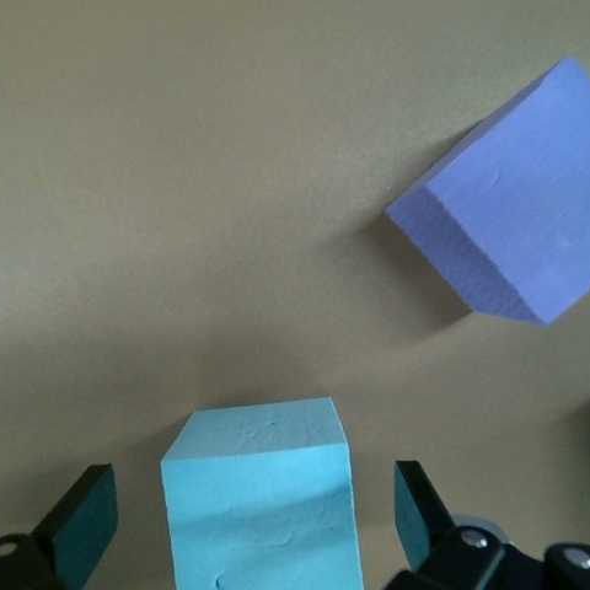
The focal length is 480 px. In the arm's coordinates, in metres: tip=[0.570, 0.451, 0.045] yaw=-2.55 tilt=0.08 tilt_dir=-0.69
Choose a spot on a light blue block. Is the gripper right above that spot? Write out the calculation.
Light blue block: at (261, 504)
Where the gripper would land: (255, 470)
Error right in the picture ≈ 0.003 m
Error up in the picture ≈ -0.003 m
Picture right, in the arm's axes = (cos(yaw), sin(yaw)) = (cos(-2.55), sin(-2.55)) = (-0.830, -0.558)
Picture up, in the arm's axes = (-sin(yaw), cos(yaw)) = (0.558, -0.830)
Move = error right * picture right + error up * picture up = 0.003 * (-0.830, -0.558) + (-0.003) * (0.558, -0.830) = (-0.004, 0.001) m
New position = tip + move = (0.570, 0.451) + (-0.004, 0.001) = (0.566, 0.452) m
Length of the move = sqrt((-0.004)^2 + 0.001^2) = 0.004 m
Lined up (within 0.02 m)? 0.004 < 0.02, so yes
